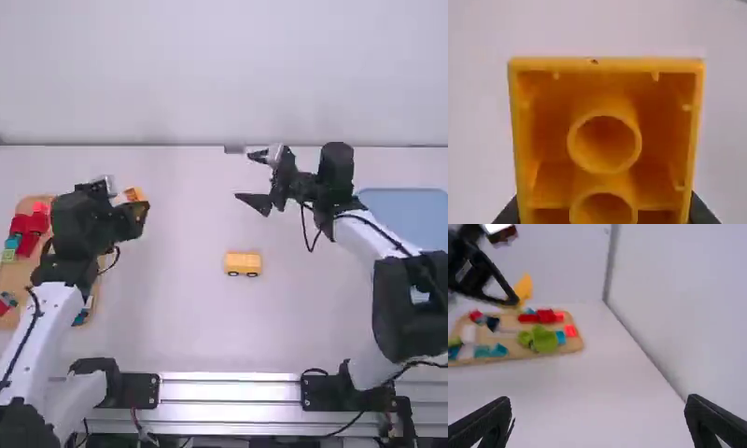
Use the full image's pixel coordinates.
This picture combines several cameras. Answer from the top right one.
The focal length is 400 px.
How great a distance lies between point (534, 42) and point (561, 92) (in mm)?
313

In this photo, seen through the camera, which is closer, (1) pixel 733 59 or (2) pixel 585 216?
(2) pixel 585 216

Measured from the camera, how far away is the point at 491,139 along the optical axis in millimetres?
323

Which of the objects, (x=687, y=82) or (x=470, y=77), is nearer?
(x=687, y=82)

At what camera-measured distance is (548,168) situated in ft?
0.272

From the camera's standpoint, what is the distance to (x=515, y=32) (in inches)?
14.48

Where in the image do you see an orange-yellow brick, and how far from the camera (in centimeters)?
(608, 190), 7.5 centimeters

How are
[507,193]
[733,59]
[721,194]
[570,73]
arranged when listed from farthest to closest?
[733,59]
[721,194]
[507,193]
[570,73]

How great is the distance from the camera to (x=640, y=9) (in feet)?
1.532

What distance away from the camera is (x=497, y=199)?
1.019ft

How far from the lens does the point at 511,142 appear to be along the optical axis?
0.330 m

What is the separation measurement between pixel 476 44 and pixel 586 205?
0.292m

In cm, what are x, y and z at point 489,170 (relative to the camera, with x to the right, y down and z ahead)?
(-8.4, 4.4, 31.4)

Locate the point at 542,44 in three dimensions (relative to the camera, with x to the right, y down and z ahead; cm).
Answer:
(-5.3, -6.5, 37.9)

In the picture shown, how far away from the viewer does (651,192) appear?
79 millimetres

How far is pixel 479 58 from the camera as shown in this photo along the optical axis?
0.341 m

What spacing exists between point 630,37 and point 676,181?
37.7 cm

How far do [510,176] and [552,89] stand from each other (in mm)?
261
